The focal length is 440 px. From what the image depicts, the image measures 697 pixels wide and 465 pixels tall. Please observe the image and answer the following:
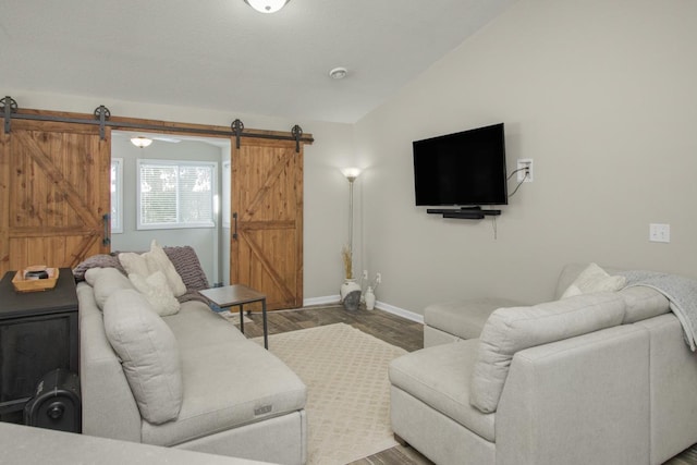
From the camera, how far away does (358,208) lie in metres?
5.91

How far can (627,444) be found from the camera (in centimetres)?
193

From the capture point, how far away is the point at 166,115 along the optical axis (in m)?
4.78

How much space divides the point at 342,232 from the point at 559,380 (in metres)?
4.36

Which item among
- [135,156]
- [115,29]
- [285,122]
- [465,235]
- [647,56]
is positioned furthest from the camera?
[135,156]

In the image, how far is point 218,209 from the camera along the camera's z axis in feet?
24.0

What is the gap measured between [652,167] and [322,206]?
3.75m

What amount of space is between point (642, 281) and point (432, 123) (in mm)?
2633

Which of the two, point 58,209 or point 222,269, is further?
point 222,269

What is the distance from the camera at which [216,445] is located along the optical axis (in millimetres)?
1864

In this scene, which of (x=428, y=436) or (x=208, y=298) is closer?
(x=428, y=436)

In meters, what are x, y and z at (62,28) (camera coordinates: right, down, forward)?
(-2.18, -1.55, 3.34)

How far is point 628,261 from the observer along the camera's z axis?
9.76ft

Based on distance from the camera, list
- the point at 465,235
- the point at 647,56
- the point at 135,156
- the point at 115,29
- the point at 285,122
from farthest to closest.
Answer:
the point at 135,156
the point at 285,122
the point at 465,235
the point at 115,29
the point at 647,56

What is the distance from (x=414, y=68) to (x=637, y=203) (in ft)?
8.39

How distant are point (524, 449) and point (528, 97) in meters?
2.87

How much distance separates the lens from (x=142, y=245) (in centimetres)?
675

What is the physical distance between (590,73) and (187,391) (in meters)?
3.31

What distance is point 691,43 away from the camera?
261 centimetres

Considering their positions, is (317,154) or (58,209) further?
(317,154)

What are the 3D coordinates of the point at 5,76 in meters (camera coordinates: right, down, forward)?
(-3.02, -1.37, 3.86)

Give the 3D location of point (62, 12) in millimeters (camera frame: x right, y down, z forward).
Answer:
(-2071, -1594, 3168)

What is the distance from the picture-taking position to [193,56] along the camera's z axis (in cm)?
390
